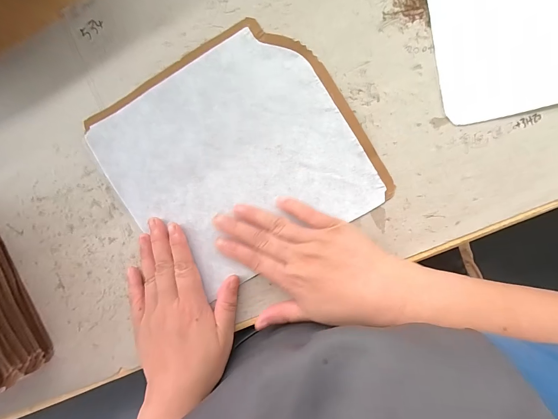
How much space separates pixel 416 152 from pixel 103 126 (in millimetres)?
312

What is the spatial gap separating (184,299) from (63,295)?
0.493 feet

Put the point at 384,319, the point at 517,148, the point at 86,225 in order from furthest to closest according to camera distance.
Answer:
the point at 86,225 > the point at 517,148 > the point at 384,319

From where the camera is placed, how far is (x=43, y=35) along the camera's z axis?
0.957 feet

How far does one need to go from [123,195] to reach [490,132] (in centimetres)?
35.3

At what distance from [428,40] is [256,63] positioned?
0.520 ft

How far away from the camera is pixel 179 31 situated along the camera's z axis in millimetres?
285

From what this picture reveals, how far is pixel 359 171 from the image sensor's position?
0.268 meters

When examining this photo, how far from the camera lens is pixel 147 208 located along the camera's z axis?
289 millimetres

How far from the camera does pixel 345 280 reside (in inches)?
9.09

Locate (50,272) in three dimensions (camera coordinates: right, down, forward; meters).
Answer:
(-0.249, 0.069, 0.310)

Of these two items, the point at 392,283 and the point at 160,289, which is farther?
the point at 160,289

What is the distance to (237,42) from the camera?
0.276 m

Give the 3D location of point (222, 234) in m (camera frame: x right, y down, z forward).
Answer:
(-0.054, 0.024, 0.274)

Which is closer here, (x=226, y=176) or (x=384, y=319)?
(x=384, y=319)

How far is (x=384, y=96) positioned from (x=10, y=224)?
0.418 m

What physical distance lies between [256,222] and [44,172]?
9.55 inches

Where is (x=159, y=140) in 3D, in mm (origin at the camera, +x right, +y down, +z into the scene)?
(-121, -70, 288)

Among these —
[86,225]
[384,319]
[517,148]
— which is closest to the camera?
[384,319]

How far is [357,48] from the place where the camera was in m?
0.266

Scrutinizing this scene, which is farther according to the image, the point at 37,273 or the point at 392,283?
the point at 37,273

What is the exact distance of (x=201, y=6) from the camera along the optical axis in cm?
28.1

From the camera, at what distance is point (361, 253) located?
0.236 metres
